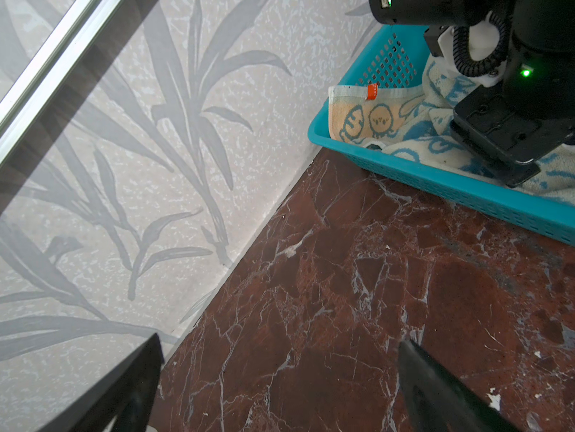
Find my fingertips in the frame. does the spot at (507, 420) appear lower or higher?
In the frame, the spot at (507, 420) appears lower than the fingertips.
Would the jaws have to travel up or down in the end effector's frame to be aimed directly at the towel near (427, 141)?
Move up.
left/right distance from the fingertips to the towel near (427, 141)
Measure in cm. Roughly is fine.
That's 17 cm to the right.
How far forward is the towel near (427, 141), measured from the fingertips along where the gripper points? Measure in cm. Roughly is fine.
Roughly 21 cm ahead of the tips.
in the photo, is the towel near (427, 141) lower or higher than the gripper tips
The towel near (427, 141) is higher in the photo.
